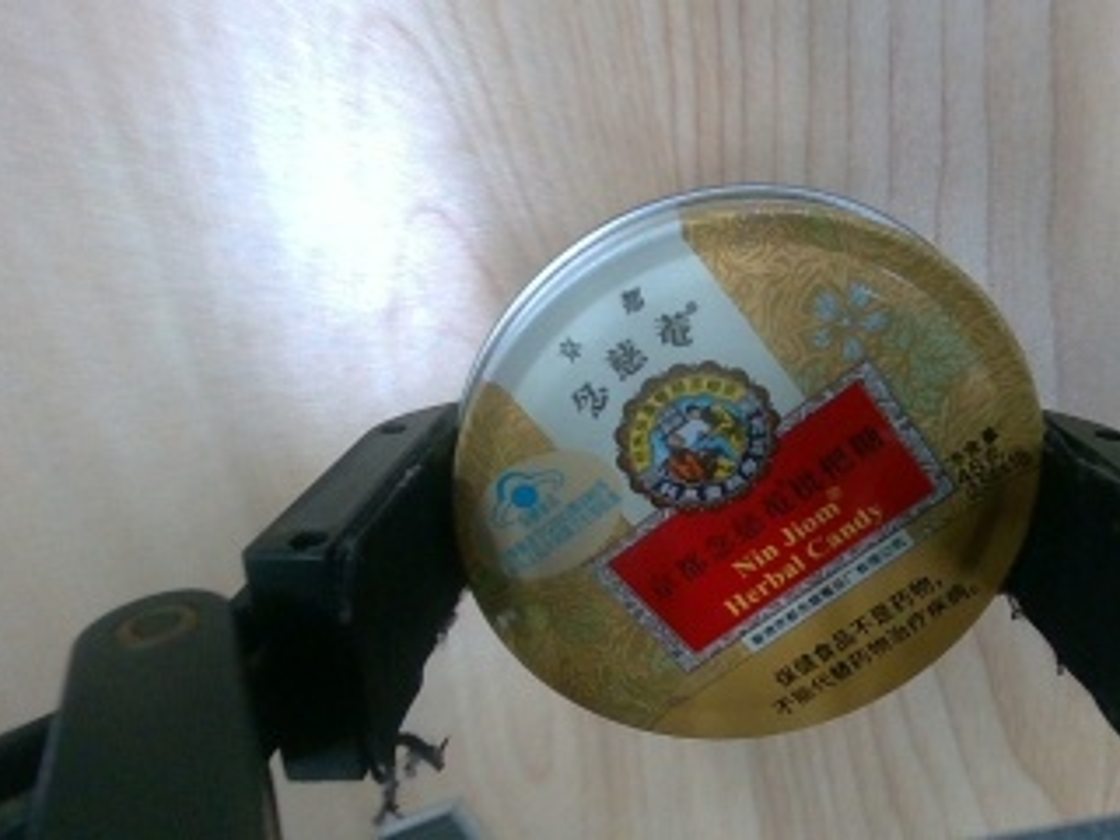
grip width for the round candy tin at (750, 414) = 6.6 centimetres
spatial distance the round candy tin at (750, 414) to the red label at (726, 558) = 1.8 centimetres
lens-to-round candy tin at (750, 414) distance = 8.2 centimetres
